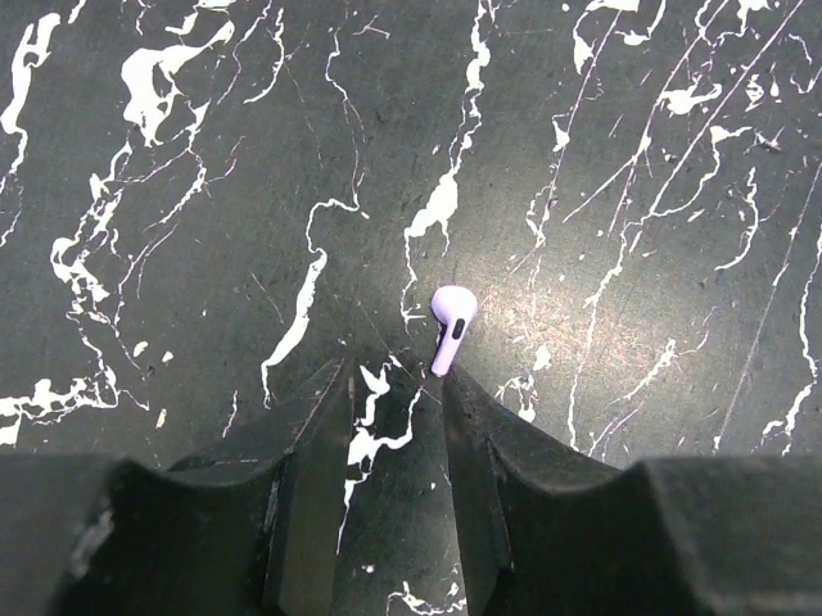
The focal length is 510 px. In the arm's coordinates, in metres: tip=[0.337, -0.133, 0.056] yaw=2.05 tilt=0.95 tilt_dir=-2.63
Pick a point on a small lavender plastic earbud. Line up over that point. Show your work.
Small lavender plastic earbud: pixel (455, 307)
Where the gripper would land: (401, 370)
Offset right in the image ≈ 0.019 m
Offset up in the image ≈ 0.023 m
Image right, in the arm's axes = (cos(yaw), sin(yaw)) = (cos(2.05), sin(2.05)) = (-0.461, 0.887)
Image up, in the arm's axes = (-sin(yaw), cos(yaw)) = (-0.887, -0.461)
Move = offset right × image right + offset up × image up = 0.019 × (-0.461, 0.887) + 0.023 × (-0.887, -0.461) = (-0.029, 0.006) m
Target = tip + move = (0.337, -0.133) + (-0.029, 0.006) = (0.308, -0.127) m
Distance to move = √((-0.029)² + 0.006²) = 0.030 m
Lined up already (within 0.02 m)? 0.030 ≥ 0.02, so no
